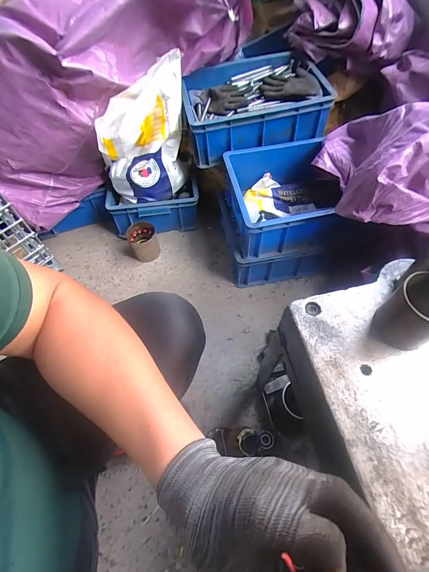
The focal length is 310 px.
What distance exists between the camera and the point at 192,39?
33.30 inches

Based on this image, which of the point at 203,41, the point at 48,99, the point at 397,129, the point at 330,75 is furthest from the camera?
the point at 330,75

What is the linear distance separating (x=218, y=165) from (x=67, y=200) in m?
0.477

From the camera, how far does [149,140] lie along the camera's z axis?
2.944 feet

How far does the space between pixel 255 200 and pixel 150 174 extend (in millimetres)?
324

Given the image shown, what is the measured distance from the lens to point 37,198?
0.922 metres

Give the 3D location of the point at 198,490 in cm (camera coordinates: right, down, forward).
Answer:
(-1.3, 16.0, 23.9)

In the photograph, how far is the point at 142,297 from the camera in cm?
43.2

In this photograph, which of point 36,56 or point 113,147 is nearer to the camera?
point 36,56

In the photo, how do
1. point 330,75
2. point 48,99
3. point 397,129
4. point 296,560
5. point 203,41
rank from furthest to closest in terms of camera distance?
point 330,75, point 203,41, point 48,99, point 397,129, point 296,560

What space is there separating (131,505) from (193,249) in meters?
0.719

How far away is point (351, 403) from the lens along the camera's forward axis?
14.62 inches

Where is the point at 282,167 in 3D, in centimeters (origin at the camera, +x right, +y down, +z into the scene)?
(20.3, -35.5, 91.9)

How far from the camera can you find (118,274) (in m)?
1.022

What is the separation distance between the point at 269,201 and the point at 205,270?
29.5cm

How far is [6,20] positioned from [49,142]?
252 millimetres

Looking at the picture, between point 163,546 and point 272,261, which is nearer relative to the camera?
point 163,546

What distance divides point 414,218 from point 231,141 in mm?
496

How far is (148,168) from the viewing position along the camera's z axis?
0.906 metres

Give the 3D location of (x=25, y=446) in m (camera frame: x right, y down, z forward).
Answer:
(-0.201, 0.170, 0.326)

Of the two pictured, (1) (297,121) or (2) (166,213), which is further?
(2) (166,213)

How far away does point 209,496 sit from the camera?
0.758ft

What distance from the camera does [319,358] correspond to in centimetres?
40.1
